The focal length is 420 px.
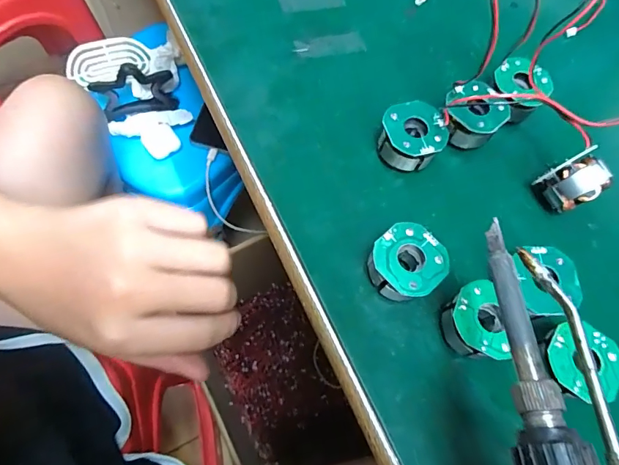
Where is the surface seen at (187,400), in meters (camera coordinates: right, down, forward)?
(-0.262, 0.361, 0.901)

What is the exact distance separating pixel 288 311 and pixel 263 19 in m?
0.696

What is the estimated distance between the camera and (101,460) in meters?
0.363

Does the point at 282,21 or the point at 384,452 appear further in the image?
the point at 282,21

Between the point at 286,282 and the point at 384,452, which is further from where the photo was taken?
the point at 286,282

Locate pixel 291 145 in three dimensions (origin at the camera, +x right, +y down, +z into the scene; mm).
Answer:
(-10, -45, 217)

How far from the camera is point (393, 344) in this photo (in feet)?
0.595

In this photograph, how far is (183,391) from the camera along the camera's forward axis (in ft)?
2.993

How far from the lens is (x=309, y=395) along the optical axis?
79.3 centimetres

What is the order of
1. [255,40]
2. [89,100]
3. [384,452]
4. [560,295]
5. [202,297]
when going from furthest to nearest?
[89,100], [255,40], [202,297], [384,452], [560,295]

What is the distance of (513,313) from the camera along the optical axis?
133 mm

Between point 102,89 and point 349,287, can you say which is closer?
point 349,287

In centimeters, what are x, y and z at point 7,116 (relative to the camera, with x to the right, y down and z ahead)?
(-29.5, -11.3, 40.8)

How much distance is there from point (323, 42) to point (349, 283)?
0.494 feet

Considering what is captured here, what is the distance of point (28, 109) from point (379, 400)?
436 mm

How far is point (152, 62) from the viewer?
593 mm

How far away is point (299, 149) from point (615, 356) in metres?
0.167

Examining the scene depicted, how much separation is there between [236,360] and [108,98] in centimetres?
52.7

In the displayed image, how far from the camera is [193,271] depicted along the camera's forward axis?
197 mm

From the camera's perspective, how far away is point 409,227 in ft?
0.603

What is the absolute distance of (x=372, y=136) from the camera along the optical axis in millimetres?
227

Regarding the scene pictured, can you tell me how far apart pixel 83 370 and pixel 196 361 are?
0.247 m

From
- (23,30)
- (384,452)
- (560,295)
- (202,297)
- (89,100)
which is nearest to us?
(560,295)
